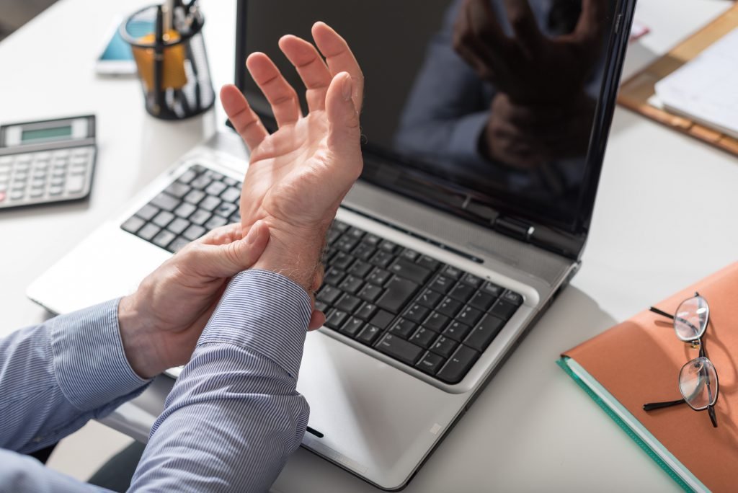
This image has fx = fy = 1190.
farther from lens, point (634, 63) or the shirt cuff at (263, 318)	Point (634, 63).
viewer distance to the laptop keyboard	1095 mm.
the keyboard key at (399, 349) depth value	1042 mm.
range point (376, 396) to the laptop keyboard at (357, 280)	126 mm.
